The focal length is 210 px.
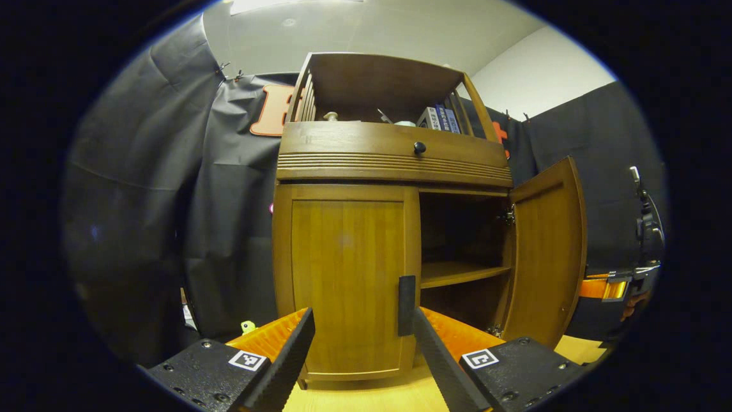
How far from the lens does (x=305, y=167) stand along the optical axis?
0.339 meters

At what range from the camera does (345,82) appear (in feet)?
2.009

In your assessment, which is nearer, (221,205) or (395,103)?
(221,205)

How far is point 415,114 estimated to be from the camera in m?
0.772

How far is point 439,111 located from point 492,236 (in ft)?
1.673

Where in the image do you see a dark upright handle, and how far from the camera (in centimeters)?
(407, 296), 30.5 centimeters

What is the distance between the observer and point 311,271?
1.050 ft

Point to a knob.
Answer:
(419, 148)

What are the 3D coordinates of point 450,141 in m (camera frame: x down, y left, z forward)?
(-0.154, -0.175, 0.379)

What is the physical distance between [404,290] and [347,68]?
739 millimetres

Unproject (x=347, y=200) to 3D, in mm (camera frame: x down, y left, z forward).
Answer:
(-10, 31, 344)

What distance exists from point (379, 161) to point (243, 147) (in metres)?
0.554

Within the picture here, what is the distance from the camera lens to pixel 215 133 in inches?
21.39

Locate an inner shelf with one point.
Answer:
(462, 273)

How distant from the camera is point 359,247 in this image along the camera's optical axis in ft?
1.107

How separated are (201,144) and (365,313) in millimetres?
717

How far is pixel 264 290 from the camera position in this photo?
57.7 cm

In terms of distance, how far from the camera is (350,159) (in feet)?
1.155

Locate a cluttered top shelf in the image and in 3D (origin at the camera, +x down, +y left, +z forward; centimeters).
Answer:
[440,117], at (-35.5, -26.1, 62.5)

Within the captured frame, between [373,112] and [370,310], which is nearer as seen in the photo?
[370,310]

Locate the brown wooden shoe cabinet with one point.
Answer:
(395, 160)

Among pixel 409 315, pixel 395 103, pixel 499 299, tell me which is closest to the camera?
pixel 409 315
